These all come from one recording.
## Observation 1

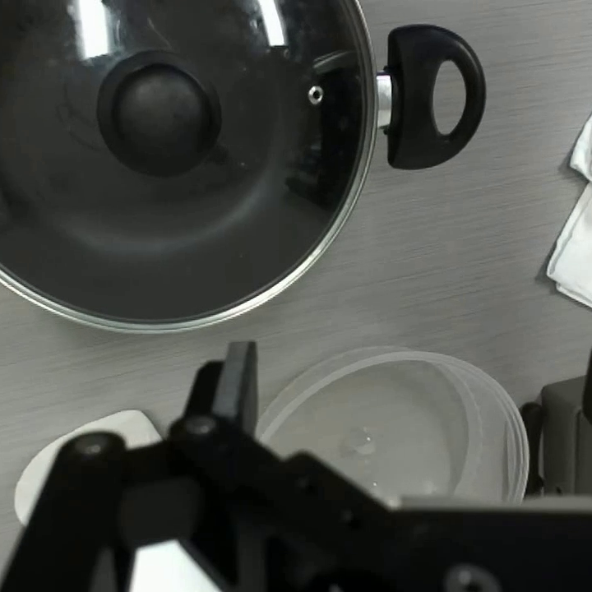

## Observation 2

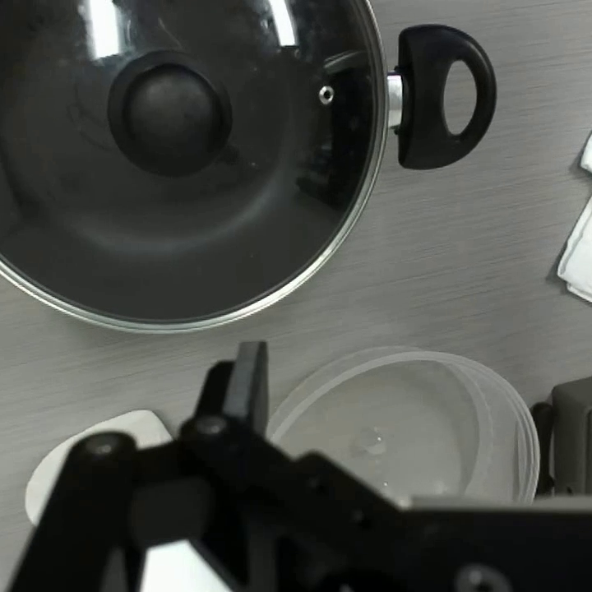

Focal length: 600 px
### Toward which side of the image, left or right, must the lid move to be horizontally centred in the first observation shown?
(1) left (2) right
2

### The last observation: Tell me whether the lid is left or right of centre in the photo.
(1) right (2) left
2

